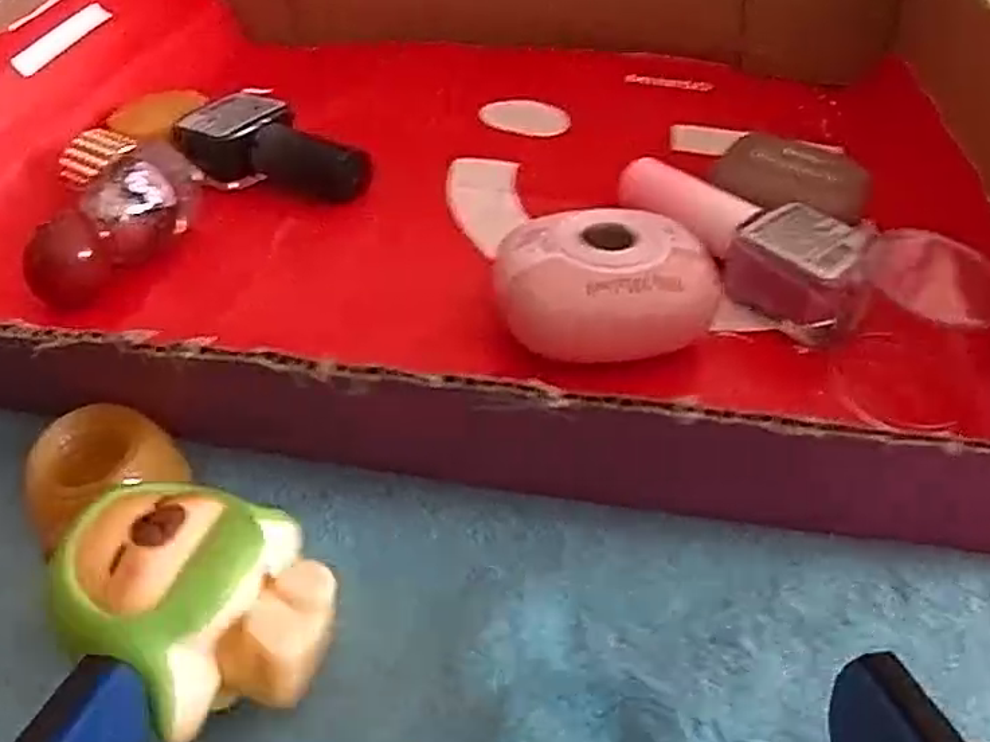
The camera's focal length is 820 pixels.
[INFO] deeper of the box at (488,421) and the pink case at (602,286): The pink case.
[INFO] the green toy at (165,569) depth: 0.115 meters.
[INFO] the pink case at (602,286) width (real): 0.051 meters.
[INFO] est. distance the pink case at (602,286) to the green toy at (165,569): 0.107 meters.
